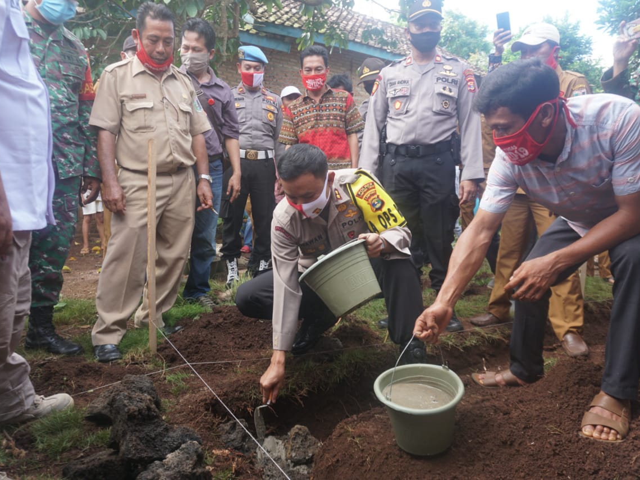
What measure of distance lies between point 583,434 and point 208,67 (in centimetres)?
417

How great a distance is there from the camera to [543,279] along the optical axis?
232 centimetres

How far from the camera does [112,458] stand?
208 centimetres

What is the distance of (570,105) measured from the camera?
236cm

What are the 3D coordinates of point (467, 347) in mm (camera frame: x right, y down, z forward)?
(1083, 789, 3691)

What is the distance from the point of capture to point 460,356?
3.64m

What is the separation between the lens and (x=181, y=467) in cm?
202

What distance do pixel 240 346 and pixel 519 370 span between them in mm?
1887

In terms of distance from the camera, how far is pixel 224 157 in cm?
492

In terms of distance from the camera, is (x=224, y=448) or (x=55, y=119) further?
(x=55, y=119)

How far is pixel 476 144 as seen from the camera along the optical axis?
12.5 feet

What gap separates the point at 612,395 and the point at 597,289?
3075mm

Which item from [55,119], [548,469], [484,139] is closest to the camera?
[548,469]

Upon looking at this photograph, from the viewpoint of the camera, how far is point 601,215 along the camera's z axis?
98.1 inches

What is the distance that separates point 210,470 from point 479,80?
509 centimetres

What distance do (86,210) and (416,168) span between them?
5794mm

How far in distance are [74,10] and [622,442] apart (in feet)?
12.7

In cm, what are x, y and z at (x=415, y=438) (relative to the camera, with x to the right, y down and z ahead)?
(40, 84, 213)

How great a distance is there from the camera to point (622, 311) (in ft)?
7.45

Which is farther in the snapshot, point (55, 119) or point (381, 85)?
point (381, 85)

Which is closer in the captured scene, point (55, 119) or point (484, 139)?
point (55, 119)

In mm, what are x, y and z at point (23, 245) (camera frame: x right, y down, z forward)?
(-1115, 21, 1876)

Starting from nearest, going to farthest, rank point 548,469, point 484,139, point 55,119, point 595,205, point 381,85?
point 548,469, point 595,205, point 55,119, point 381,85, point 484,139
